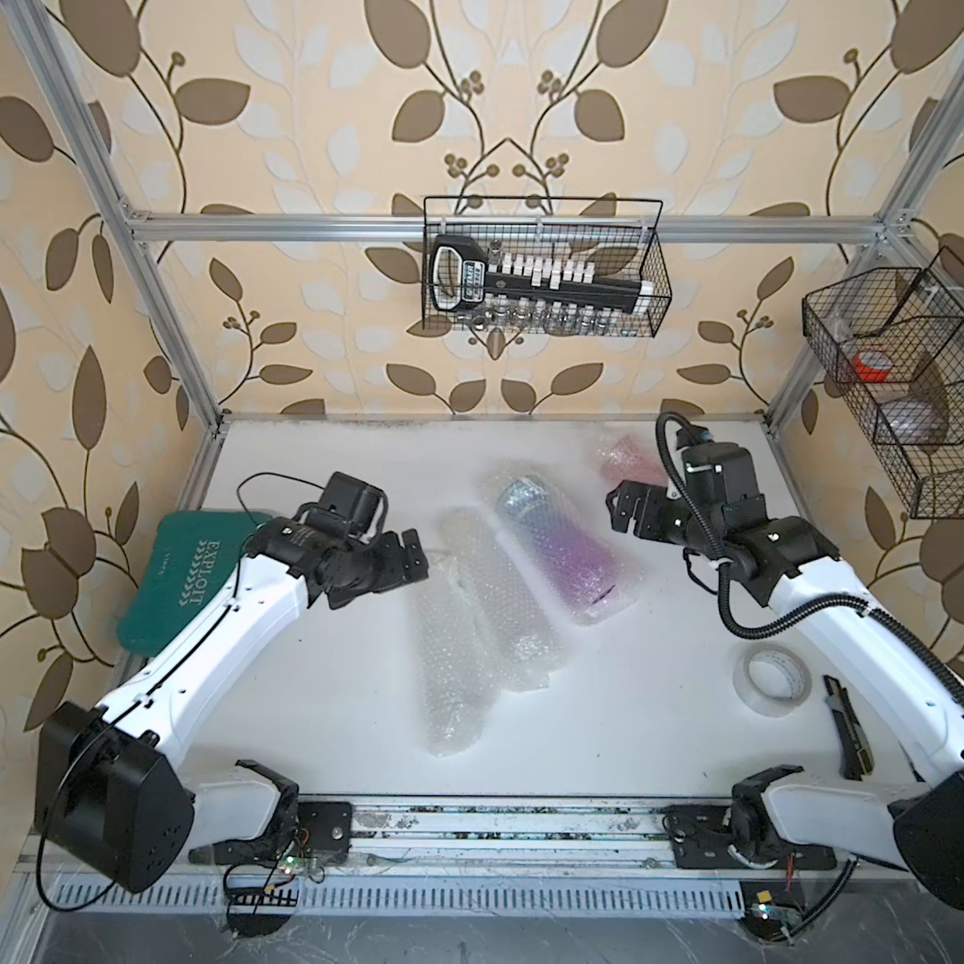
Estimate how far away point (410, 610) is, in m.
0.941
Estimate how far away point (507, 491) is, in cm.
100.1
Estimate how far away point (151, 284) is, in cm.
100.5
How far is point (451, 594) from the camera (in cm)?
90.2
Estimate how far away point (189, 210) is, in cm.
93.5
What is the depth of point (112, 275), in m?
0.944
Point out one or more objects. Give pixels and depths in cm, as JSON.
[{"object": "black socket set holder", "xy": [464, 277], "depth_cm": 86.1}]
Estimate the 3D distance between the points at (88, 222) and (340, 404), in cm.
52.9
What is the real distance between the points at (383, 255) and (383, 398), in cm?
32.7
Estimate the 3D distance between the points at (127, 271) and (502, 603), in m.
0.818
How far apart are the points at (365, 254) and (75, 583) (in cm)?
67.3
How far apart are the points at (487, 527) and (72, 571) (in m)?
0.638
